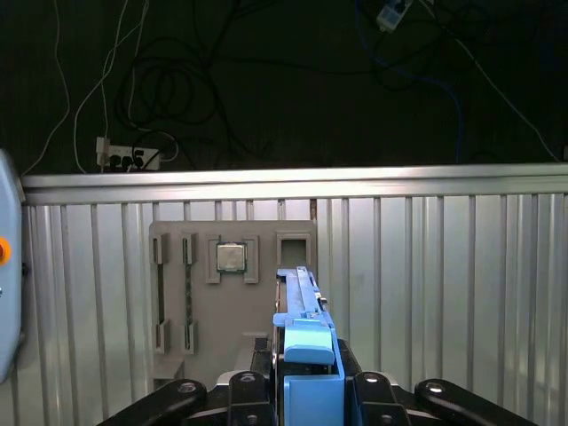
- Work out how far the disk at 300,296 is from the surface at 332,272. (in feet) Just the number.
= 0.9
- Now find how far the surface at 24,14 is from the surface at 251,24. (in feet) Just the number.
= 2.7
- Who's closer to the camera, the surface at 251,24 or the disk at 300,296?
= disk at 300,296
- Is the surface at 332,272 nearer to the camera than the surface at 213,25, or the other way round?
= surface at 332,272
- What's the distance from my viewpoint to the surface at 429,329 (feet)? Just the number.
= 1.5
